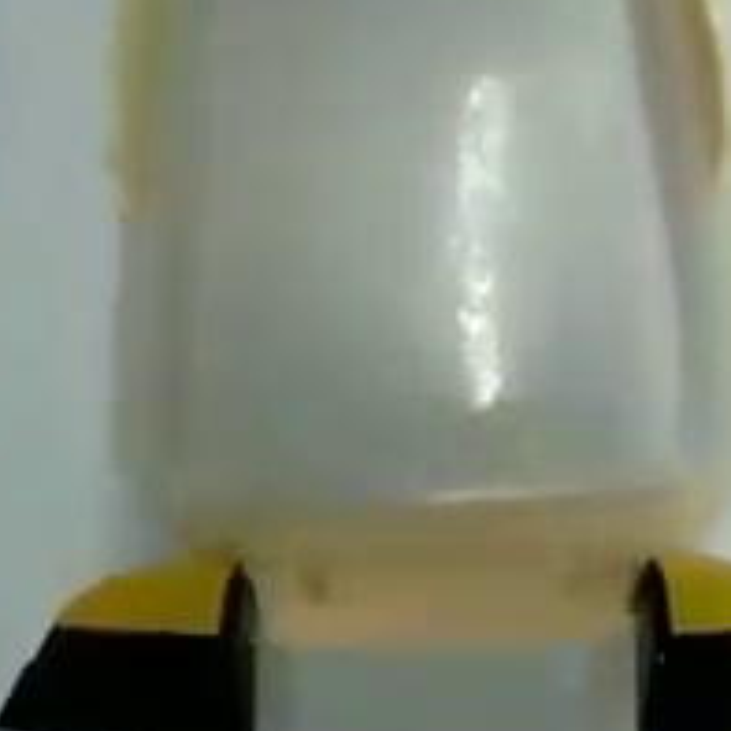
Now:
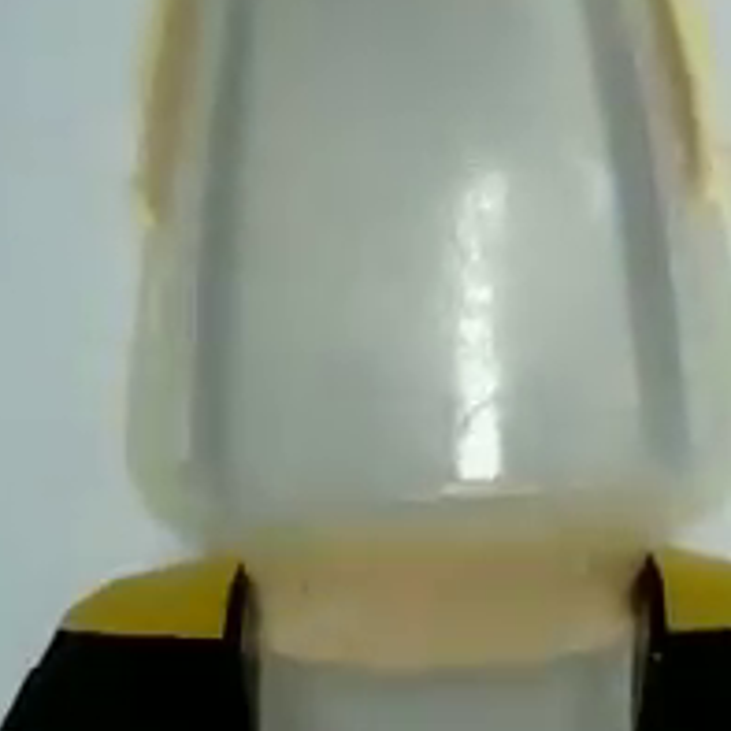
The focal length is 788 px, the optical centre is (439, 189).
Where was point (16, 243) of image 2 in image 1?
out of view
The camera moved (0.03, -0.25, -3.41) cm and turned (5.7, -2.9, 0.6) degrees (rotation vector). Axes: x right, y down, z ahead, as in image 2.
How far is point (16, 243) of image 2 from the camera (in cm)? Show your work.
Same point in image 1: out of view, so can't triangulate
Depth by eye ~ 18.7 cm
